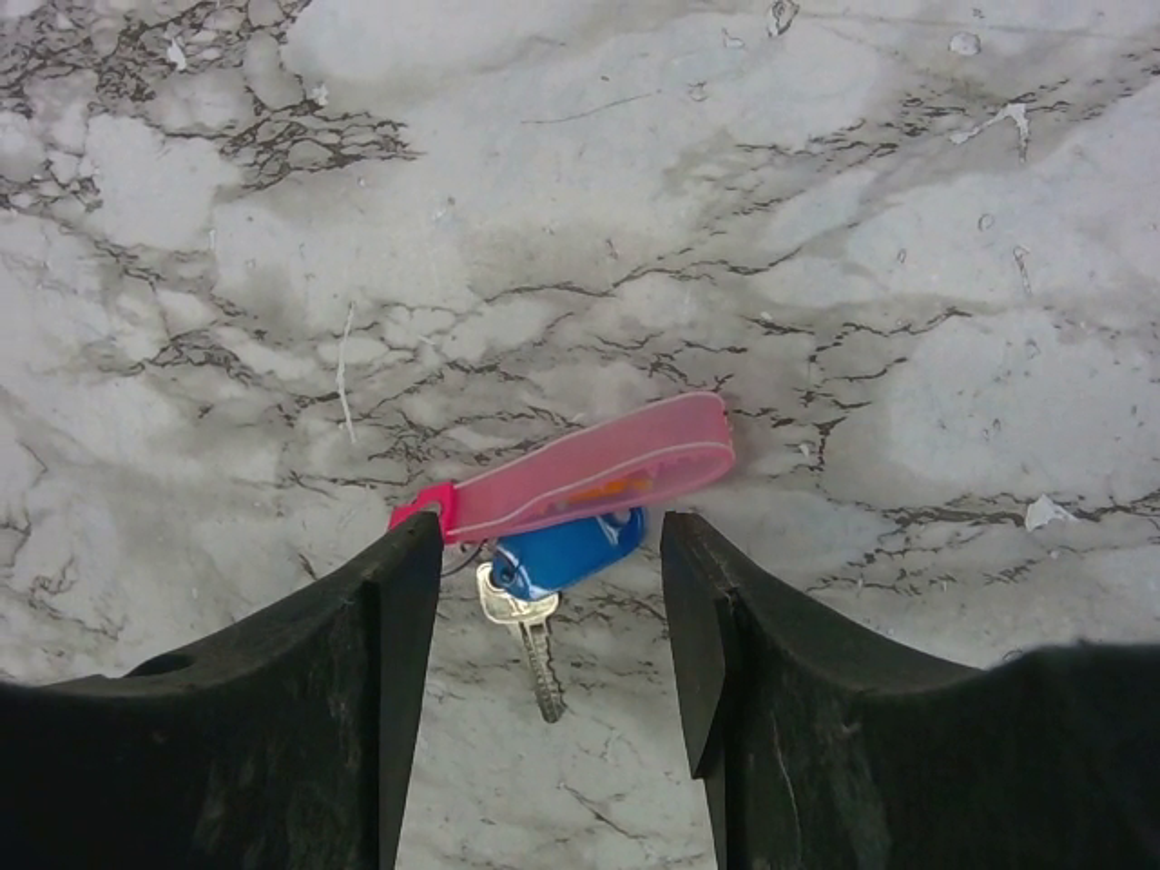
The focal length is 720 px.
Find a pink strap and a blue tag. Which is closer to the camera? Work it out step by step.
Pink strap: at (655, 454), depth ≈ 17.2 cm
Blue tag: at (537, 562), depth ≈ 20.2 cm
Compare the depths: 17.2 < 20.2
Closer: pink strap
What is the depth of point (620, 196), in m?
0.187
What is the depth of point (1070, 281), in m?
0.159
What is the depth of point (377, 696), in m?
0.099
